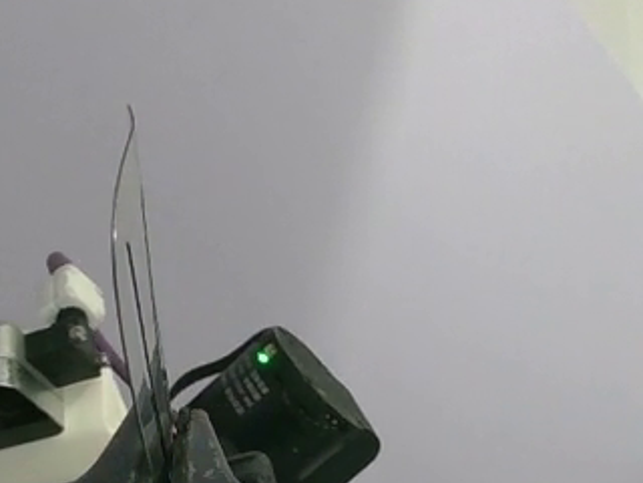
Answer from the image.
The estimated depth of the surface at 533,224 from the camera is 82.3 cm.
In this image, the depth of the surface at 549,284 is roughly 83.2 cm.
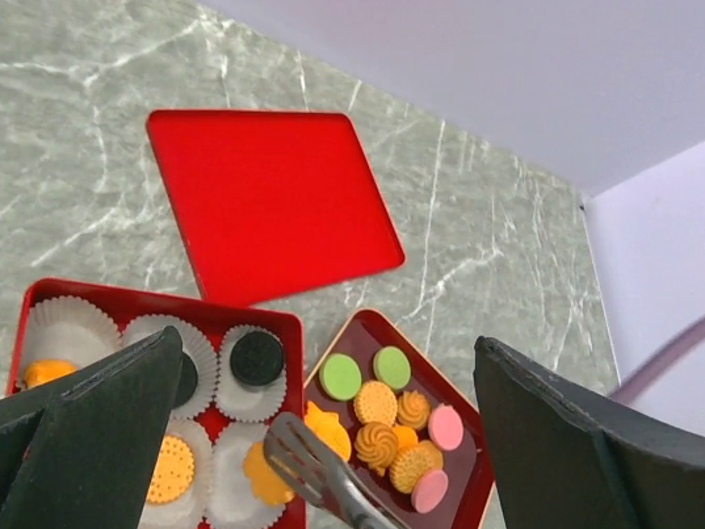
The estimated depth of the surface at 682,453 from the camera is 6.7 cm.
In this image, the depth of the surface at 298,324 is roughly 42.3 cm.
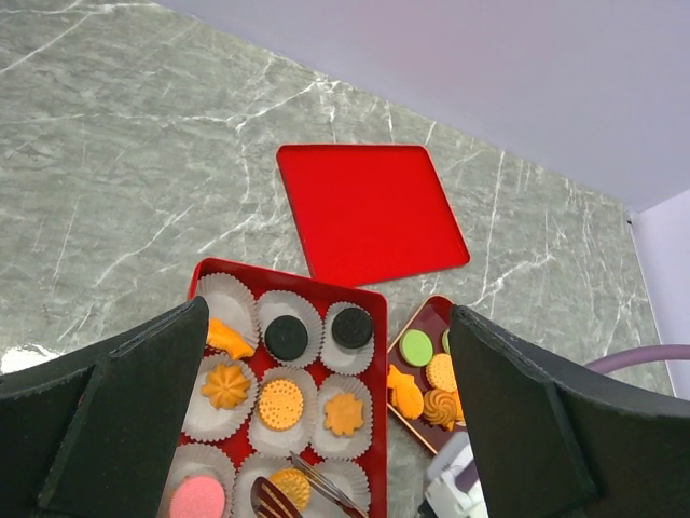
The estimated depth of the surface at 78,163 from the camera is 43.2 cm.
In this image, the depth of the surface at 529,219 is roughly 71.5 cm.
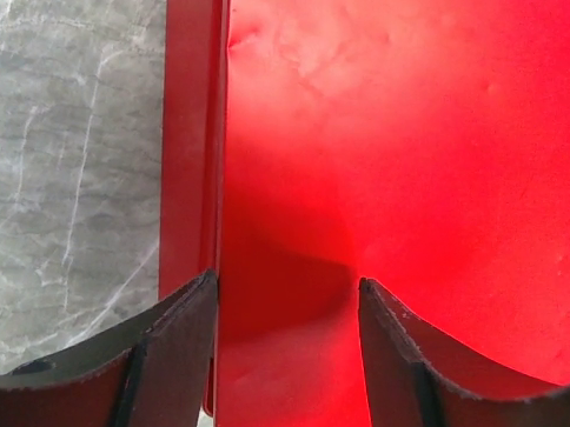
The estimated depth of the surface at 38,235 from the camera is 20.8 cm.
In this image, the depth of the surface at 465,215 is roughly 15.8 cm.
